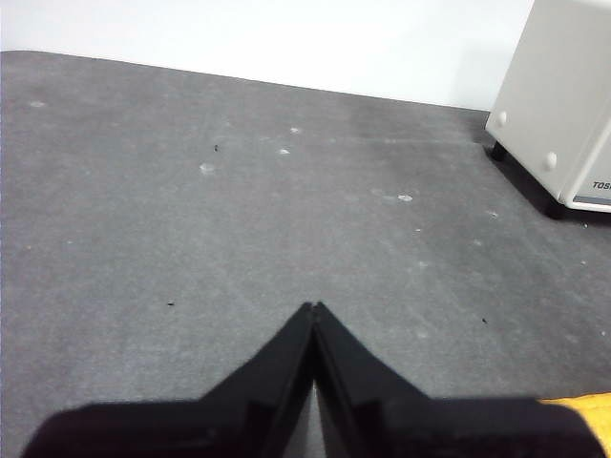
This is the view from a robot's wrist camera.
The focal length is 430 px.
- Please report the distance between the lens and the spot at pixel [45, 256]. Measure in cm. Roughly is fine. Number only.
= 30
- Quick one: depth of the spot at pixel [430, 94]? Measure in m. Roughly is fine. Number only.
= 0.76
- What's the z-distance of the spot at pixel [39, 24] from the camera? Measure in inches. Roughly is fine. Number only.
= 25
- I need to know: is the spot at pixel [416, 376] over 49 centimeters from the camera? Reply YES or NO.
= NO.
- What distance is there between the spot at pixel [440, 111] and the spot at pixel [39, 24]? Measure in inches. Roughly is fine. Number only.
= 25
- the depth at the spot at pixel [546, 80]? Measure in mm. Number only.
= 470
